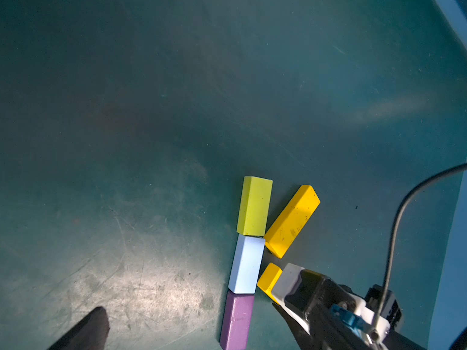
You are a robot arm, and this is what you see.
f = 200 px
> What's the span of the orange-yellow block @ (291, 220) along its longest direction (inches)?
Approximately 3.5 in
